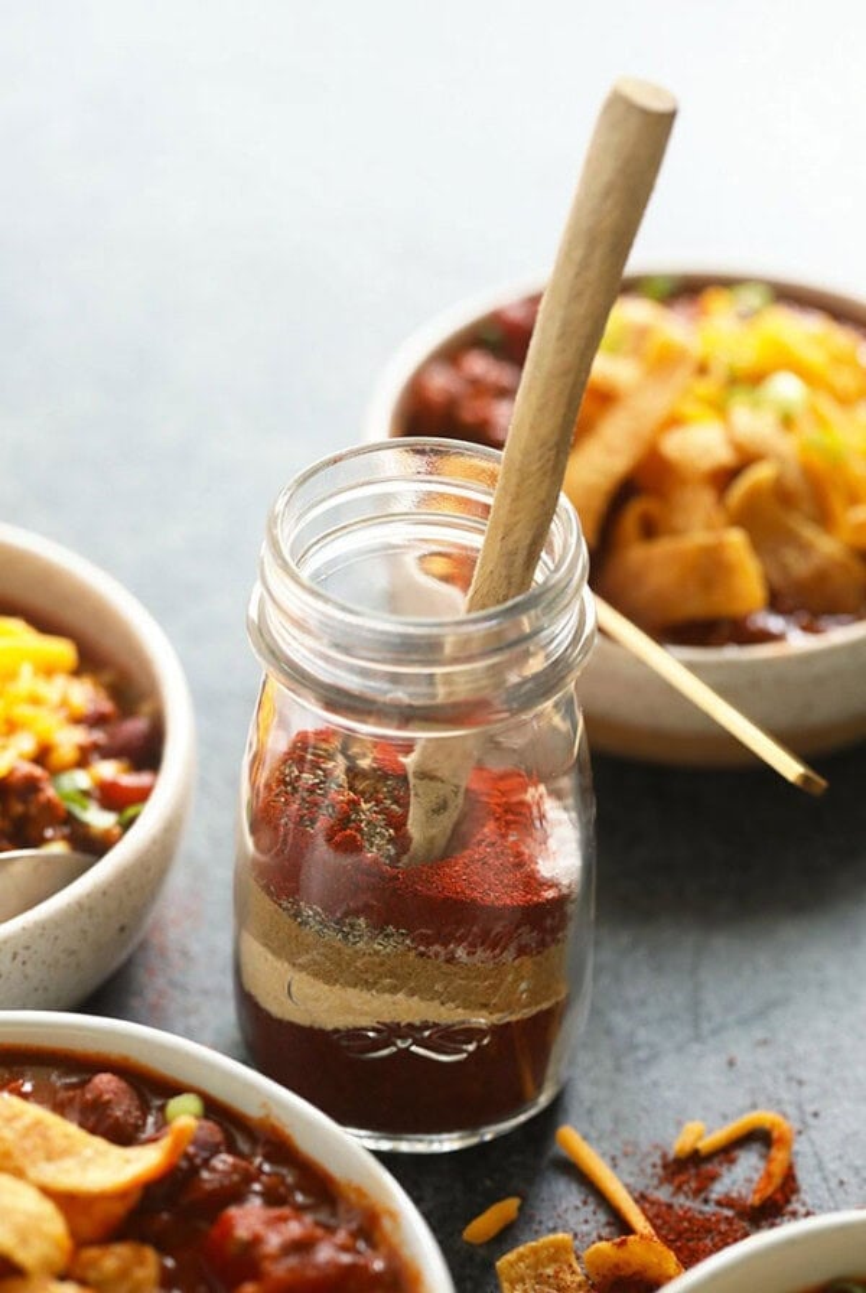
Need the closer of the kidney bean at x=217, y=1184 and the shredded cheddar cheese at x=739, y=1133 to the camera. -> the kidney bean
the camera and the wooden spoon less than 30 cm apart? -> nope
Tell me the distance from the viewpoint to the glass jar at x=339, y=791. -> roughly 55.3 cm
Do you think the spot at x=384, y=976 or the spot at x=624, y=593 is closer to the camera? -> the spot at x=384, y=976
